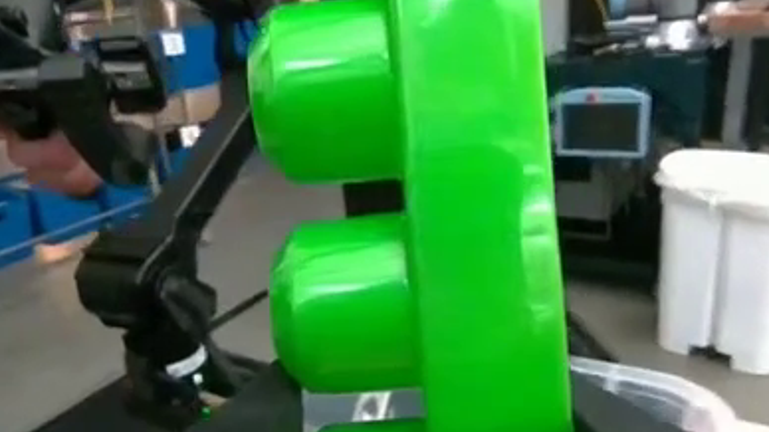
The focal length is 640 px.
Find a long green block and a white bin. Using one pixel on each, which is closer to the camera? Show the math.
Long green block: pixel (413, 272), depth ≈ 8.2 cm
White bin: pixel (748, 254), depth ≈ 179.8 cm
Compare the depths: 8.2 < 179.8
Closer: long green block
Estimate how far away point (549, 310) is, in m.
0.081
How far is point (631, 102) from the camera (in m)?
2.078
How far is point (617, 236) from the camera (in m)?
2.439
